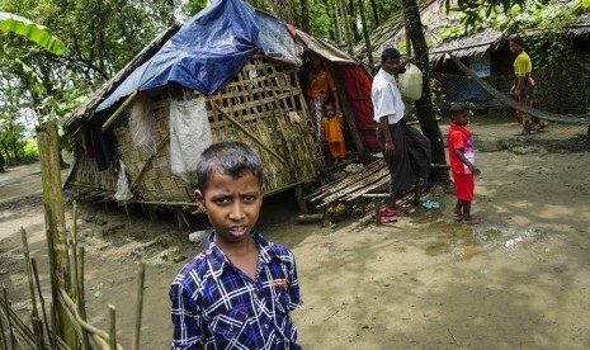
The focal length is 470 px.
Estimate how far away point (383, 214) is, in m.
5.602
